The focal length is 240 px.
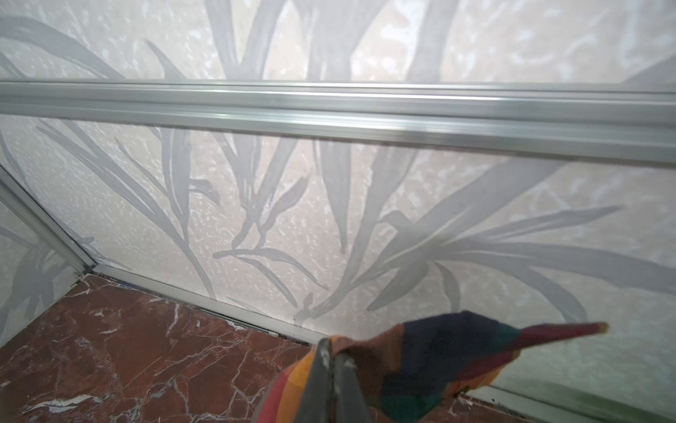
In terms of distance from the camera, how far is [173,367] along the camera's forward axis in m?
0.412

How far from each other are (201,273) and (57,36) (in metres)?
0.368

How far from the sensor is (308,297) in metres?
0.404

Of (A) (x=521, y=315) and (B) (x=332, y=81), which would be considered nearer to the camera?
(B) (x=332, y=81)

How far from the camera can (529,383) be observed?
347 millimetres

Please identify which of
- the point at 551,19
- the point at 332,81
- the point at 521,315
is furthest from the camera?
the point at 521,315

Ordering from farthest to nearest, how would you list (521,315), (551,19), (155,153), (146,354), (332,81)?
(146,354) → (155,153) → (521,315) → (332,81) → (551,19)

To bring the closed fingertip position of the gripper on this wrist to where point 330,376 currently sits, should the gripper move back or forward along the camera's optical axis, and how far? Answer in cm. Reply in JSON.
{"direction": "back", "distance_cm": 2.2}

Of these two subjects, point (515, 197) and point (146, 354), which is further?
point (146, 354)

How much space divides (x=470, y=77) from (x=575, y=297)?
240 millimetres

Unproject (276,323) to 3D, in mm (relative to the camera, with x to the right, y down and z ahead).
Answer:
(-102, 200, 463)

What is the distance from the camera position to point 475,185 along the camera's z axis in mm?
207

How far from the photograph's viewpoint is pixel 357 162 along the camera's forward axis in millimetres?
230

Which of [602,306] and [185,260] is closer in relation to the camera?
[602,306]

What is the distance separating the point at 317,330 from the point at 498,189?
1.230ft

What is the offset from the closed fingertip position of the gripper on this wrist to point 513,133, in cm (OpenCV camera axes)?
(11.9, -9.8, 5.8)

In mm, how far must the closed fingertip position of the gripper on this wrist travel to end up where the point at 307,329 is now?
395

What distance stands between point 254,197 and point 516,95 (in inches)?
10.58

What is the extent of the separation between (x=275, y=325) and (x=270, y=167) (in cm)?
31.8

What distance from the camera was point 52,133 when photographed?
13.86 inches

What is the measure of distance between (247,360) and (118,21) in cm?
45.1

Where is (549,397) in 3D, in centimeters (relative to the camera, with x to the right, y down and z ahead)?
(32.0, 24.9, 34.4)

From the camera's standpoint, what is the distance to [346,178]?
0.801 ft

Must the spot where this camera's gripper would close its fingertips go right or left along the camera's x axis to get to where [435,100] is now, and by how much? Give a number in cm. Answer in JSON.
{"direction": "right", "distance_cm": 7.2}

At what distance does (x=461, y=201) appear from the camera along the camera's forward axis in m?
0.220

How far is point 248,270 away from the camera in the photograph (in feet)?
1.360

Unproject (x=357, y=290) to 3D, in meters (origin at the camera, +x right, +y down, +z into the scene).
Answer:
(0.041, 0.108, 0.352)
